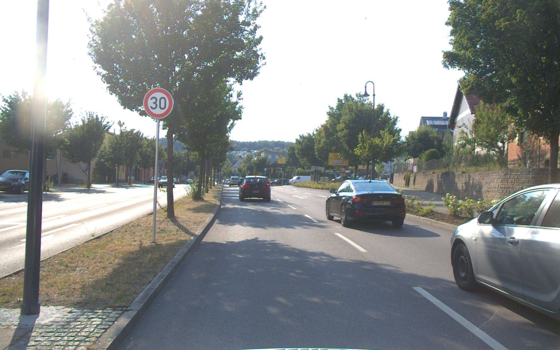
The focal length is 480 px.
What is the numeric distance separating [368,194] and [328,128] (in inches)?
1345

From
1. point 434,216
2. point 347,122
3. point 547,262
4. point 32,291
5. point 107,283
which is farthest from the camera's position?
point 347,122

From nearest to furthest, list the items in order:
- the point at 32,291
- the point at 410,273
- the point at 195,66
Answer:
the point at 32,291, the point at 410,273, the point at 195,66

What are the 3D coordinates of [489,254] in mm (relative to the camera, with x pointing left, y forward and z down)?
(-2559, 5810, 928)

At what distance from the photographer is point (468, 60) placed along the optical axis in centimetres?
1210

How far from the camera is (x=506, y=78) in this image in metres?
10.8

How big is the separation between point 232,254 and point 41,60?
544 cm

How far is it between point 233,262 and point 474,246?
3.94m

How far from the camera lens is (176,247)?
9.09 meters

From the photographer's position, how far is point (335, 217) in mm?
16938

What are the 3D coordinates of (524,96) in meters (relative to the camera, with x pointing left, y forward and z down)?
(-5.60, 10.84, -1.71)

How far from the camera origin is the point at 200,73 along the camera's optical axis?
13.4 m

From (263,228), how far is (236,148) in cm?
4656

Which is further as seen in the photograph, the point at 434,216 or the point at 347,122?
the point at 347,122

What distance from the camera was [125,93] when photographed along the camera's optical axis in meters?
14.1

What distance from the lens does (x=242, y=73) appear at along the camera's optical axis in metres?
14.1

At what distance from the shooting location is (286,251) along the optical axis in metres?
9.60

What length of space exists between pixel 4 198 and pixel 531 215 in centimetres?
2825

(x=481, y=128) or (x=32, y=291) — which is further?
(x=481, y=128)

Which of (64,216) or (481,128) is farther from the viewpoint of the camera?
(481,128)

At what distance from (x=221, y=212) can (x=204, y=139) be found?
5.26 m

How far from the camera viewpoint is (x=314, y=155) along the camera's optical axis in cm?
6564

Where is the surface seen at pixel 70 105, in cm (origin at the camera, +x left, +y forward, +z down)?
(1627, 3719, -511)
